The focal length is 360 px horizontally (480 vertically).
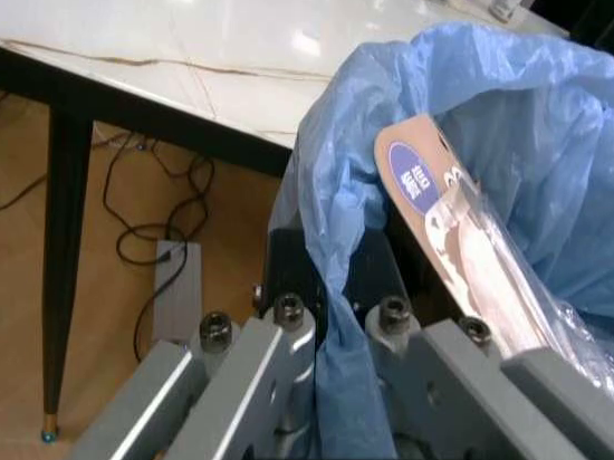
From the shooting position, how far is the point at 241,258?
121.2 cm

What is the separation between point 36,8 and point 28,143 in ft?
3.364

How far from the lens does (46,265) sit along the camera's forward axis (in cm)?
51.5

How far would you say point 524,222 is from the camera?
0.203m

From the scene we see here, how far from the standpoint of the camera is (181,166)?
1.307 metres

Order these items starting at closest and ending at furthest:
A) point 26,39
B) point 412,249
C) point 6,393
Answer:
point 412,249 → point 26,39 → point 6,393

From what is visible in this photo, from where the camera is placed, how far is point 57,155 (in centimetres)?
41.7

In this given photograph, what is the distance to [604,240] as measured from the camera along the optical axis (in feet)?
0.636

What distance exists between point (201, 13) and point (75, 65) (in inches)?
5.99

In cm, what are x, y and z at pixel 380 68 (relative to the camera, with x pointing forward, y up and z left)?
(13.8, 4.6, -2.8)

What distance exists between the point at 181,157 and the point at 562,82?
4.271ft

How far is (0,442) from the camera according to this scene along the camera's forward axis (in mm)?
744

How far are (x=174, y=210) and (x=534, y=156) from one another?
1161 mm

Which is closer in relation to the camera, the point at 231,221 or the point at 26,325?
the point at 26,325

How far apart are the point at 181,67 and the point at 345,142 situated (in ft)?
0.952

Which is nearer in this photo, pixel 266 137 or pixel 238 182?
pixel 266 137

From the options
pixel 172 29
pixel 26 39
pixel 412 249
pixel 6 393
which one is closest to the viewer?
pixel 412 249

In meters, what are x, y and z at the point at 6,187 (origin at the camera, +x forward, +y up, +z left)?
(1.014, 0.094, 0.882)

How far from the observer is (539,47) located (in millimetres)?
160

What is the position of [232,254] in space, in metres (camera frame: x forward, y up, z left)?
(1.208, -0.061, 0.249)

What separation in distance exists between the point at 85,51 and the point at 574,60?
0.360 metres

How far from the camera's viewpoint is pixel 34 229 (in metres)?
0.987

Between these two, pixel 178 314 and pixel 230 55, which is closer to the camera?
pixel 230 55
